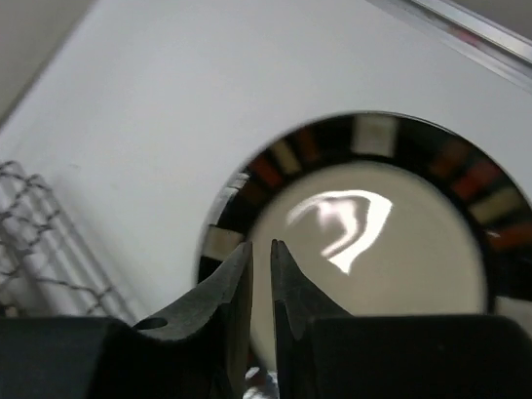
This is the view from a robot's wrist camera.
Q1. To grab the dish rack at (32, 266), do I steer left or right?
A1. Left

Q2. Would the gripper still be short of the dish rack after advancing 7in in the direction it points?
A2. No

